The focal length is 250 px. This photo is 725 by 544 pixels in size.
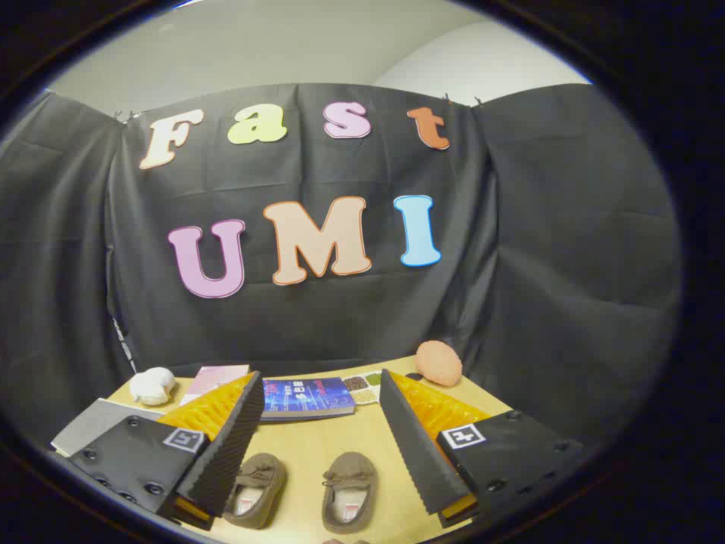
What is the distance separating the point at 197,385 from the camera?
0.49 meters

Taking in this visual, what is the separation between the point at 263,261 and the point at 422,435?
0.86 m

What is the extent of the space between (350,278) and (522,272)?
2.393 ft

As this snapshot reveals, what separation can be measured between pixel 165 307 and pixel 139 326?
0.19 metres

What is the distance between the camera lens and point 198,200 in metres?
0.76

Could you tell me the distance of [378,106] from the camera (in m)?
0.93

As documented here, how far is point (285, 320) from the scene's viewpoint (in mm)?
869

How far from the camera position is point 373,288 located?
37.09 inches

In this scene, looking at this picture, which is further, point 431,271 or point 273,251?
point 431,271

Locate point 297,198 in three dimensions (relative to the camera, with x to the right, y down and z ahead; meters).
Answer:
(-0.231, -0.312, 0.848)

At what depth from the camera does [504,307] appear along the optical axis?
0.97m

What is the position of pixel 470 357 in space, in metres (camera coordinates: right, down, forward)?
(0.529, 0.457, 1.045)

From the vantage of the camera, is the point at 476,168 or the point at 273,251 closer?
the point at 273,251

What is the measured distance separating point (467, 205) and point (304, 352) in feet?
3.25

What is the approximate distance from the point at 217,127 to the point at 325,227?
722mm

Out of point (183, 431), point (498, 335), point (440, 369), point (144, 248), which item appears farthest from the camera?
point (498, 335)

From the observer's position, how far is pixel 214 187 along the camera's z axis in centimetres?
77.3

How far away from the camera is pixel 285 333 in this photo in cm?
87.2

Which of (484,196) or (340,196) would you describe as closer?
(340,196)

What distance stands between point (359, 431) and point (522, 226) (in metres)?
1.03

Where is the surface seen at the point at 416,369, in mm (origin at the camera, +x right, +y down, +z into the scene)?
(189, 364, 754)

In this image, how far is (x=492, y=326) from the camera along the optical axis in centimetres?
102.4

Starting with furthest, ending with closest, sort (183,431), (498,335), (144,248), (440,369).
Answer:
(498,335), (144,248), (440,369), (183,431)
